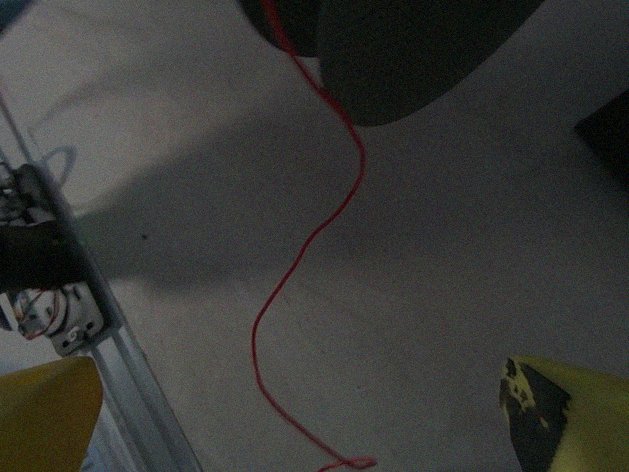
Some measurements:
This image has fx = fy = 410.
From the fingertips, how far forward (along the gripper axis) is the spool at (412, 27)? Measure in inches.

4.6

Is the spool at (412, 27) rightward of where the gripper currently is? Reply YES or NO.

YES

